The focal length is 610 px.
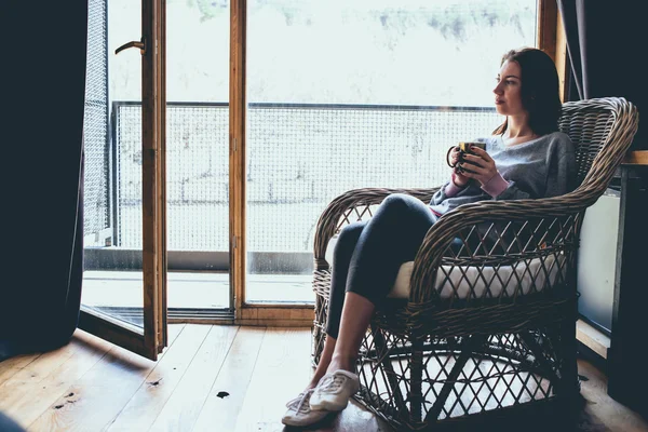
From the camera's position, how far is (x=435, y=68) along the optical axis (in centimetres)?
254

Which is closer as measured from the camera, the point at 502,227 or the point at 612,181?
the point at 502,227

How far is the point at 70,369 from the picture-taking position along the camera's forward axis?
2000 mm

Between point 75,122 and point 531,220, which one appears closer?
point 531,220

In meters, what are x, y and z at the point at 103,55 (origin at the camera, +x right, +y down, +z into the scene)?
(-0.80, -0.58, 2.24)

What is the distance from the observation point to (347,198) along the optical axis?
197 centimetres

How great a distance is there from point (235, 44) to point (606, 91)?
4.51ft

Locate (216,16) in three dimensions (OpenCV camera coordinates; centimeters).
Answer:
(-44, -82, 252)

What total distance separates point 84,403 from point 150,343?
352mm

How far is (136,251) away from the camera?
7.34 ft

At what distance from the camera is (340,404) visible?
1542 mm

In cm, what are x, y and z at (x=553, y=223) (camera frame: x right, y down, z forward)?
(61, 2, 165)

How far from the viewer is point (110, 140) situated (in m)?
2.26

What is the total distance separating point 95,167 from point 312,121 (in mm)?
876

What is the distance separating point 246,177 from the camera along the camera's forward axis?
2.55 m

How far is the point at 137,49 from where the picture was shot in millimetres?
2156

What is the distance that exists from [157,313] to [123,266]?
1.03 feet

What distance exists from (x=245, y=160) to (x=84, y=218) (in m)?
0.66

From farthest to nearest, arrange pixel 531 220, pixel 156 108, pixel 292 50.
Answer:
pixel 292 50 → pixel 156 108 → pixel 531 220

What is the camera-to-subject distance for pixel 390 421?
1601 mm

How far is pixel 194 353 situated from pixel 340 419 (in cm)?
72

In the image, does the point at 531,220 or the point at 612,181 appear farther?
the point at 612,181

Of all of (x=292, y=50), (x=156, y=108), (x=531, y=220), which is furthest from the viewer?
(x=292, y=50)
